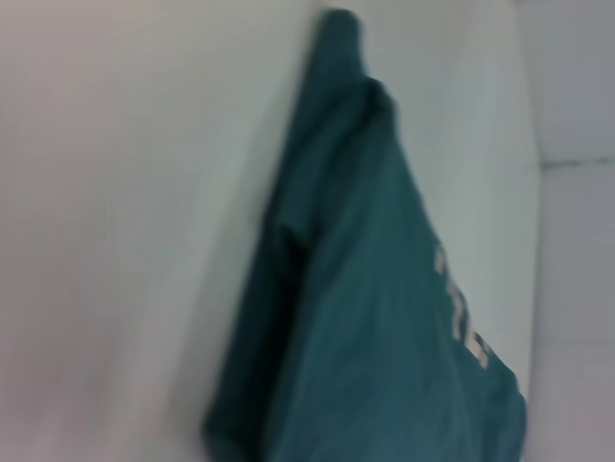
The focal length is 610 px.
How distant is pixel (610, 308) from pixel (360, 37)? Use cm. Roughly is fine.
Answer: It's about 85 centimetres.
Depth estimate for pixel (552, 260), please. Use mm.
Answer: 1103 millimetres, roughly.
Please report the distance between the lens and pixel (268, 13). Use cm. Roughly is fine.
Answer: That's 27 centimetres.
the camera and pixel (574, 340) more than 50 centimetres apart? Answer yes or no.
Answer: Yes
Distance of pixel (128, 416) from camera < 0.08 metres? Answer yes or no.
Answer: No
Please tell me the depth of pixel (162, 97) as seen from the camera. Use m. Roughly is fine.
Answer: About 0.21 metres from the camera.
